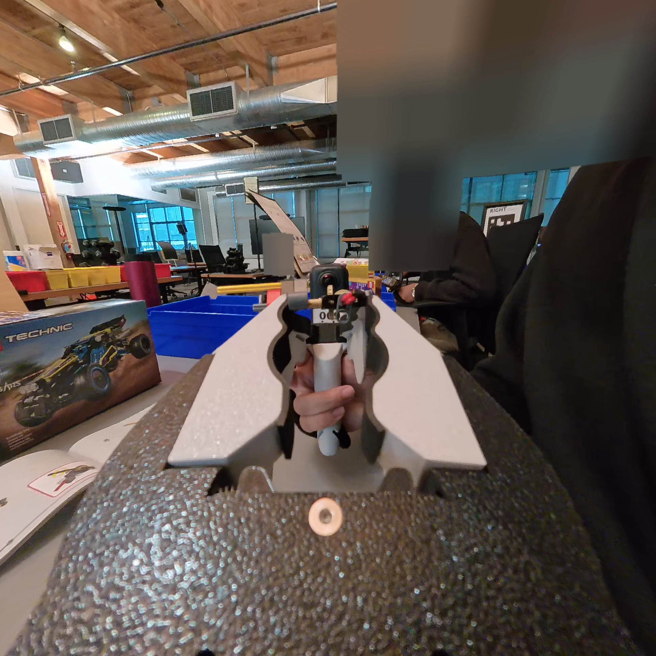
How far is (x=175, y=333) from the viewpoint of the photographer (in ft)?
1.86

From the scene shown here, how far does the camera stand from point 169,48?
273.2 cm

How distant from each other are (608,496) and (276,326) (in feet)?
0.75

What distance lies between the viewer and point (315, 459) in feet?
0.94

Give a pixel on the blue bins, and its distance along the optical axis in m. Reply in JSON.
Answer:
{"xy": [199, 326], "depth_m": 0.539}

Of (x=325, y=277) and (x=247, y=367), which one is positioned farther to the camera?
(x=325, y=277)

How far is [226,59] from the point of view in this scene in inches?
142.94

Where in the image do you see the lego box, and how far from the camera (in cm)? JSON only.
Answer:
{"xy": [71, 365], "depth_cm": 34.4}

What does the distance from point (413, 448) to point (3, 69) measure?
6.50 meters

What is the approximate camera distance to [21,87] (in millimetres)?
3342

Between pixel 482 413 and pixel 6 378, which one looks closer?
pixel 482 413

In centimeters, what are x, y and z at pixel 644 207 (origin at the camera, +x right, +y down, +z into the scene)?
(21.7, -8.3, 18.8)

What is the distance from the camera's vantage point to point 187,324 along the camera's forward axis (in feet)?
1.78

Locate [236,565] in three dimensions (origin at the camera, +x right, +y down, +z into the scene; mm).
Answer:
(-15, 38, 44)

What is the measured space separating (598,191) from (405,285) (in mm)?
905

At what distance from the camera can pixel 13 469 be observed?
0.834 ft

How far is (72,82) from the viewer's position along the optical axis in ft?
12.06

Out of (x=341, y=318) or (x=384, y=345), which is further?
(x=341, y=318)

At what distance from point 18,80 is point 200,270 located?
3496mm
